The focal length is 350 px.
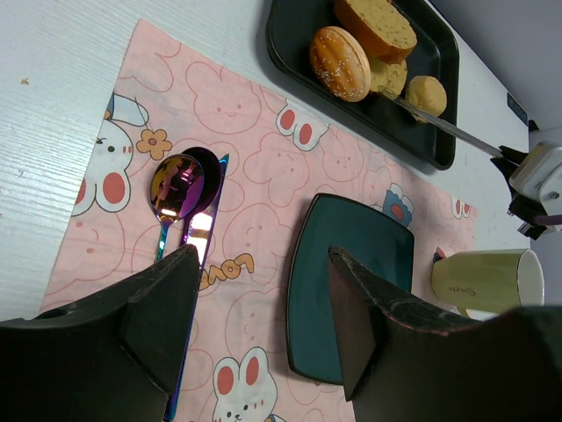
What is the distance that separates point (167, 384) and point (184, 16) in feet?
0.987

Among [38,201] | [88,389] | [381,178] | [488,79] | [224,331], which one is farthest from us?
[488,79]

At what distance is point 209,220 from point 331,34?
0.742 feet

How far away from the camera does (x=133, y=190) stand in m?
0.259

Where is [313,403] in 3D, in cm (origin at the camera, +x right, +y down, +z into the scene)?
(3.8, 18.6, 33.8)

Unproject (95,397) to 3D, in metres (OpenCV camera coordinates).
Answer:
(-0.036, 0.037, 0.068)

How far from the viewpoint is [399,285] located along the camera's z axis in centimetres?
40.9

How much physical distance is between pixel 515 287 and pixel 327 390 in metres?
0.240

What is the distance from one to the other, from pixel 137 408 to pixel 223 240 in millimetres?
214

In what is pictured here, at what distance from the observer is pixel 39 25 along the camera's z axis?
23.4 centimetres

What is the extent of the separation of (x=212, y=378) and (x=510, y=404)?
278 millimetres

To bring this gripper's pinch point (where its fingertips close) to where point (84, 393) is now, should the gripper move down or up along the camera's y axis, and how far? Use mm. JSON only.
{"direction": "down", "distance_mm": 17}

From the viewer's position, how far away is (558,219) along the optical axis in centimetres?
26.2

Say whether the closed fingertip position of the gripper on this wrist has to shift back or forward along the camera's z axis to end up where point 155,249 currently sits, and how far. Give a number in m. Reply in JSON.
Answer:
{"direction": "forward", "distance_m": 0.115}

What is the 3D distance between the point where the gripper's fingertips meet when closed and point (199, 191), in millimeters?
140

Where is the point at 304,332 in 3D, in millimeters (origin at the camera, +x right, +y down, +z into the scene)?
(28, 109, 316)

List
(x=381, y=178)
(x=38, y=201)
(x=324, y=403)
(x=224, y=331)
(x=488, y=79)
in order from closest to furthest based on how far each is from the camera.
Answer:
1. (x=38, y=201)
2. (x=224, y=331)
3. (x=324, y=403)
4. (x=381, y=178)
5. (x=488, y=79)

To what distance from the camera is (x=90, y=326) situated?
0.063 meters

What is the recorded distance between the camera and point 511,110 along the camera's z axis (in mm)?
723

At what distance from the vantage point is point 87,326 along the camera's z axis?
0.206 feet

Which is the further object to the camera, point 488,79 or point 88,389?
point 488,79

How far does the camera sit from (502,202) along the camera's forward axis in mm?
647

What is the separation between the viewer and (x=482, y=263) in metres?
0.424

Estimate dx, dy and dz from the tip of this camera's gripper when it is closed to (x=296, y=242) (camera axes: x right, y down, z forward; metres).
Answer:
(0.026, 0.010, 0.177)

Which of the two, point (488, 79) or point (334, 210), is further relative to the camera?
point (488, 79)

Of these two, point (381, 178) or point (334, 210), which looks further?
point (381, 178)

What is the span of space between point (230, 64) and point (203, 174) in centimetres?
12.1
